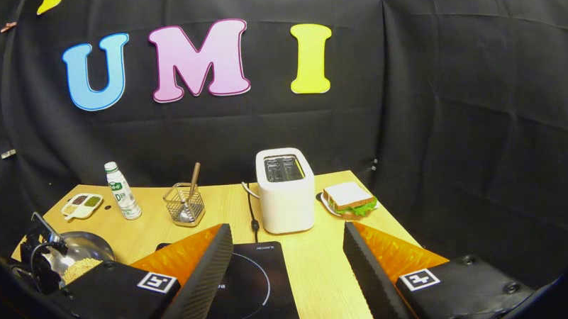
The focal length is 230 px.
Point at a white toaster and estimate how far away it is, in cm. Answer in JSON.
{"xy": [281, 164], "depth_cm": 57.2}
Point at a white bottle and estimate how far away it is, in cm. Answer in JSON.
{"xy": [130, 208], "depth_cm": 51.4}
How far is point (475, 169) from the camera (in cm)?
61.8
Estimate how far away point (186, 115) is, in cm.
81.1
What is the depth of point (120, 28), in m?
0.646
